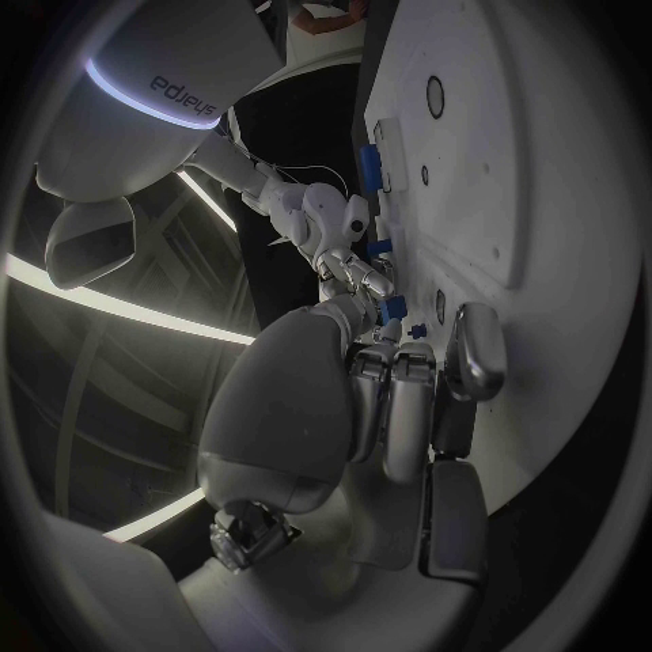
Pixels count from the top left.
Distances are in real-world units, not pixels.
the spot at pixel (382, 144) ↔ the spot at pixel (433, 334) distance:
6.8 in.
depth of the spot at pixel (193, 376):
82.8 in.
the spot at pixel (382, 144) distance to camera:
6.3 in.
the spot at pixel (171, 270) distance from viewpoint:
71.4 in.
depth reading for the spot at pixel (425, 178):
4.4 in.
